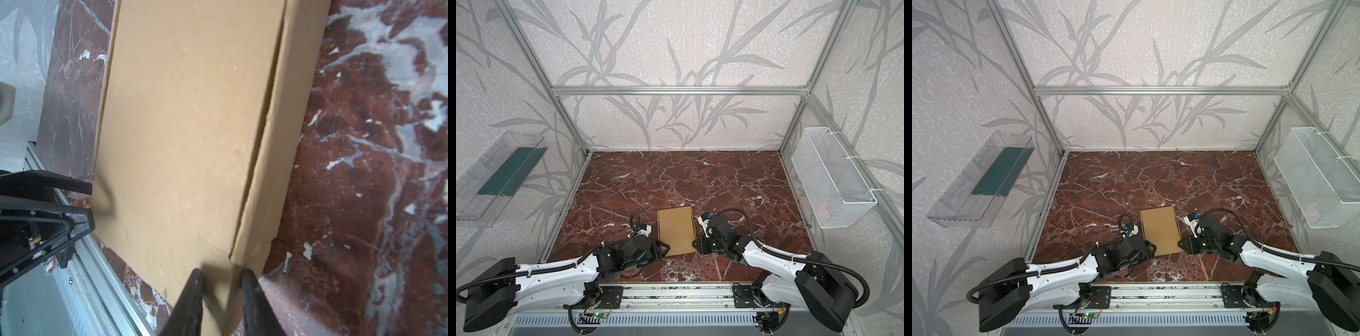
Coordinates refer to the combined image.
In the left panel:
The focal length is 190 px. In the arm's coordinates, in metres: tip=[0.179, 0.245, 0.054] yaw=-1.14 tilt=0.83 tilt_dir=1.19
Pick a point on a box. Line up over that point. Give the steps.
Box: at (185, 131)
Going straight down, the gripper lands at: (217, 277)
Gap right in the image ≈ -0.015 m
Gap up in the image ≈ 0.070 m
Image right, in the arm's axes = (cos(yaw), sin(yaw)) = (cos(-1.14), sin(-1.14)) = (0.418, -0.909)
Image up, in the arm's axes = (-sin(yaw), cos(yaw)) = (0.909, 0.418)
Move = gap right · image right + gap up · image up = -0.015 · (0.418, -0.909) + 0.070 · (0.909, 0.418) = (0.057, 0.043) m
Target = tip + move = (0.179, 0.245) + (0.057, 0.043) = (0.236, 0.288) m
Length of the move = √(0.057² + 0.043²) = 0.071 m
Lined up to begin with (within 0.02 m)? 0.071 ≥ 0.02, so no
